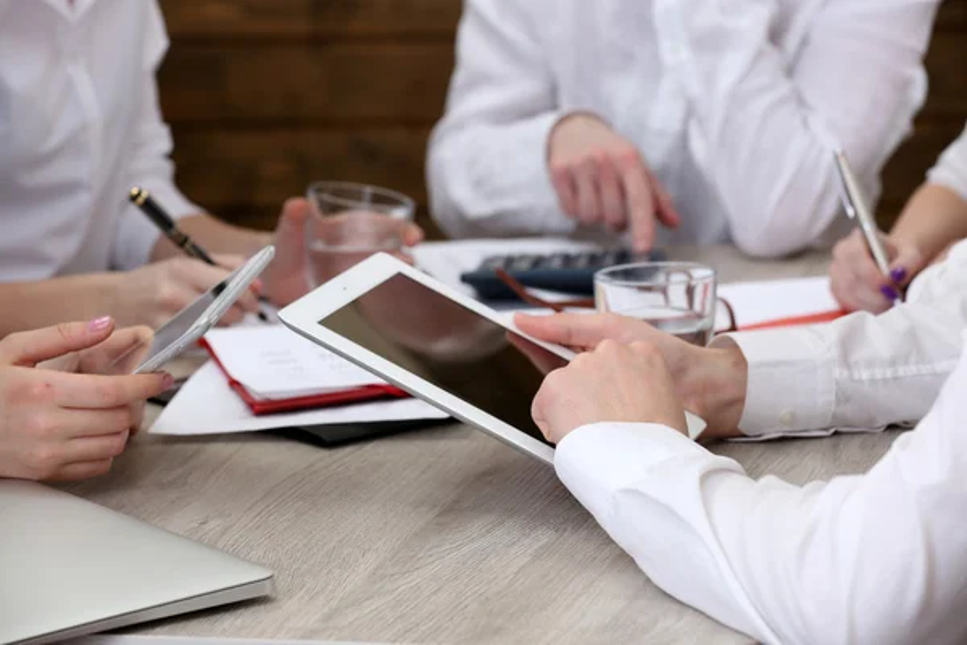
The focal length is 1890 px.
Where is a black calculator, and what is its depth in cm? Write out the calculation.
Pixel: (550, 271)
Edge pixels: (463, 281), (666, 257)
Size in pixels = √((666 − 463)² + (281 − 257)²) = 204 px
Physical size ≈ 16.3 cm
Depth = focal length × physical size / size in pixels = 1890 × 16.3 / 204 = 151.0 cm
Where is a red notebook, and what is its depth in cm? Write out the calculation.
Pixel: (305, 400)
Edge pixels: (229, 386), (408, 395)
Size in pixels = √((408 − 229)² + (395 − 386)²) = 179 px
Physical size ≈ 11.6 cm
Depth = focal length × physical size / size in pixels = 1890 × 11.6 / 179 = 122.5 cm
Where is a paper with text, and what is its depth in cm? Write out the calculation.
Pixel: (236, 416)
Edge pixels: (165, 407), (445, 413)
Size in pixels = √((445 − 165)² + (413 − 407)²) = 280 px
Physical size ≈ 18.2 cm
Depth = focal length × physical size / size in pixels = 1890 × 18.2 / 280 = 122.8 cm
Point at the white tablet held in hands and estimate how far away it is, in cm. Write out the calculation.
Pixel: (434, 347)
Edge pixels: (311, 292), (695, 434)
Size in pixels = √((695 − 311)² + (434 − 292)²) = 409 px
Physical size ≈ 24.4 cm
Depth = focal length × physical size / size in pixels = 1890 × 24.4 / 409 = 112.8 cm
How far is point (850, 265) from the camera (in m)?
1.414
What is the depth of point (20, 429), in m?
1.095
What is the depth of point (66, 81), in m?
1.604
